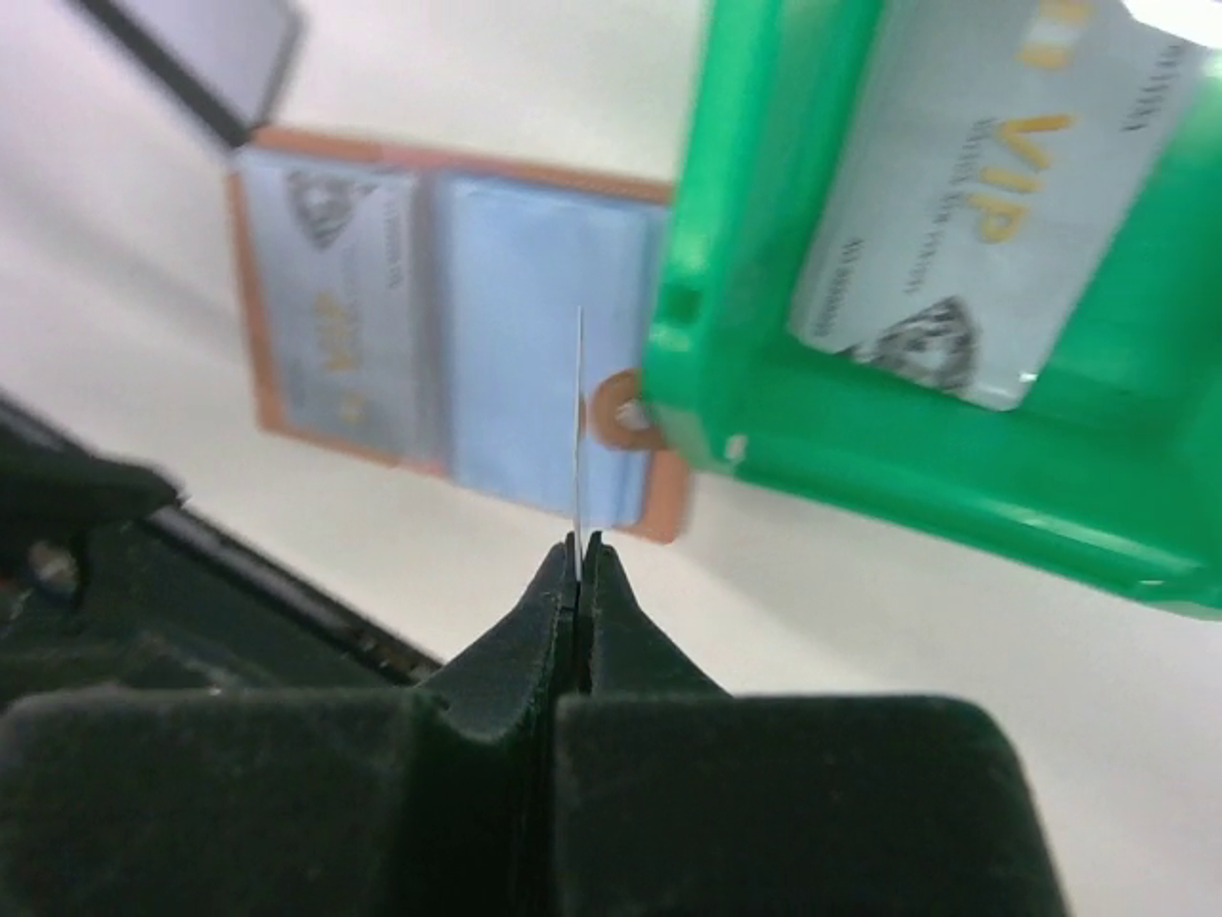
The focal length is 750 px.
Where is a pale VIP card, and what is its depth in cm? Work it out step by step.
Location: (1016, 123)
Opposite edges: (850, 134), (1119, 226)
Size in pixels = sqrt((1119 - 850)**2 + (226 - 134)**2) = 284 px
True size ~ 6.0 cm
Depth = focal length * true size / size in pixels = 750 * 6.0 / 284 = 15.8 cm
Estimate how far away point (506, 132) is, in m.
0.196
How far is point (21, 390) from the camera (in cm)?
32.8
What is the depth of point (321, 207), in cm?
21.5
